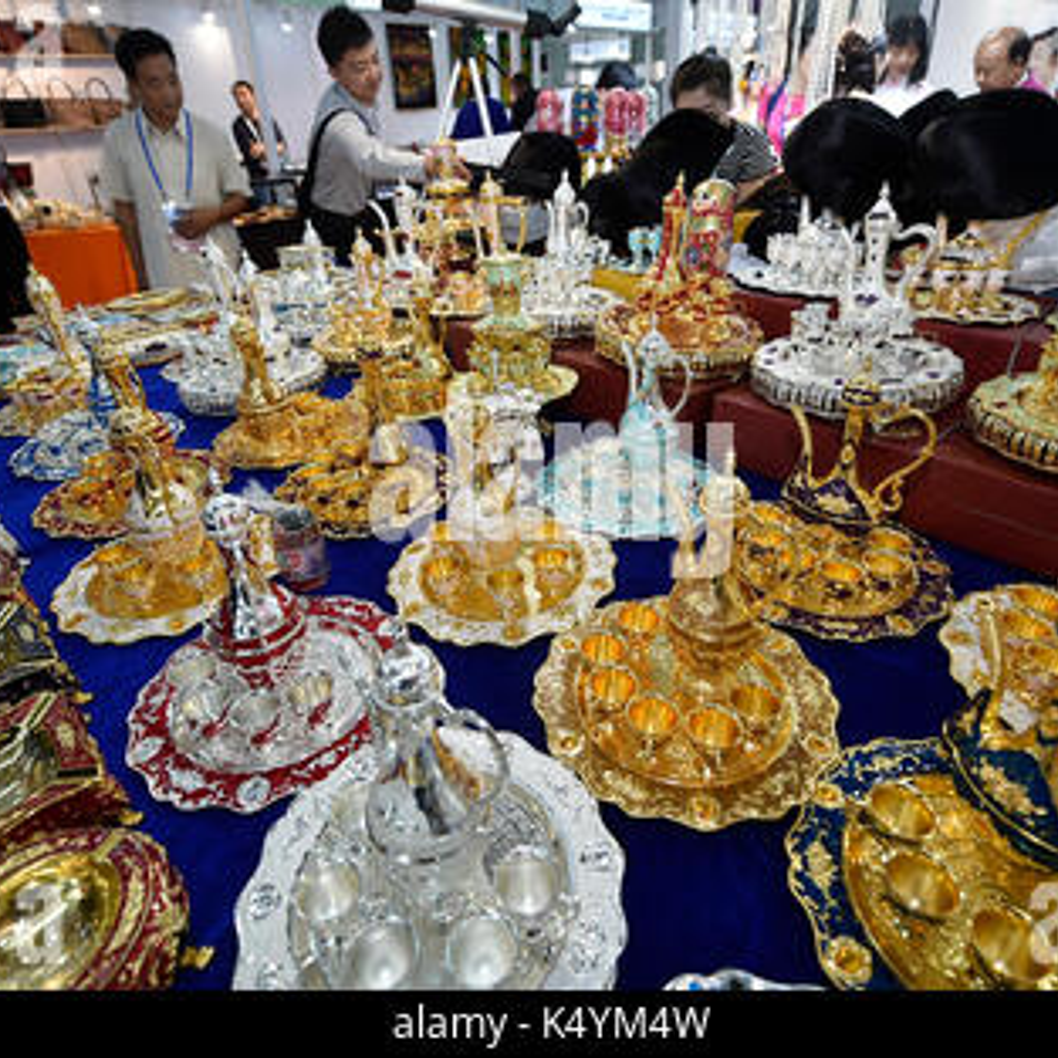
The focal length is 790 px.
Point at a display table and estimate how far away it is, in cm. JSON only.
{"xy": [52, 255], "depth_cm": 315.0}
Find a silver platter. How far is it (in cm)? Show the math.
Location: (512, 819)
Edges: (241, 894), (623, 873)
Span in the image = √((623 - 241)² + (894 - 873)²) = 383 px
Real span ≈ 34.2 cm
Distance = focal length × real span / span in the image = 790 × 34.2 / 383 = 70.5 cm
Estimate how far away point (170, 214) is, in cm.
236.2
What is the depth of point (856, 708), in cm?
92.6
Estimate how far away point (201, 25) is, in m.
4.210
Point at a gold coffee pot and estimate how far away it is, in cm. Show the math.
Location: (843, 474)
Edges: (816, 515), (894, 407)
Span in the image = √((894 - 816)² + (515 - 407)²) = 133 px
Real span ≈ 18.2 cm
Distance = focal length × real span / span in the image = 790 × 18.2 / 133 = 108.1 cm
